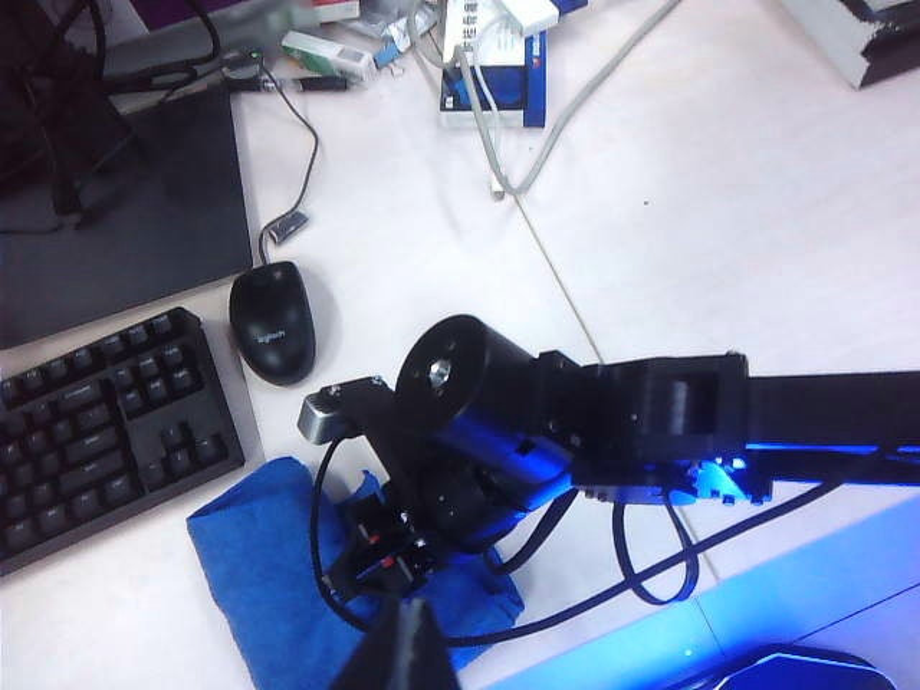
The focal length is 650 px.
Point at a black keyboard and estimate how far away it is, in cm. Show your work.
Pixel: (120, 424)
Endpoints: (61, 357), (128, 516)
Size in the image = √((128 - 61)² + (516 - 357)²) = 173 px
Actual size ≈ 13.2 cm
Depth = focal length · actual size / size in the image = 650 · 13.2 / 173 = 49.6 cm
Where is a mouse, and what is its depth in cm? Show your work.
Pixel: (269, 305)
Endpoints: (235, 335), (311, 316)
Size in the image = √((311 - 235)² + (335 - 316)²) = 78 px
Actual size ≈ 5.9 cm
Depth = focal length · actual size / size in the image = 650 · 5.9 / 78 = 49.2 cm
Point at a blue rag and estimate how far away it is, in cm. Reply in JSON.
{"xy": [250, 539], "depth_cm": 44.3}
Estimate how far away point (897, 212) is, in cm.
53.4
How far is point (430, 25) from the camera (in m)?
0.661
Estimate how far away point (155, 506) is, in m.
0.479
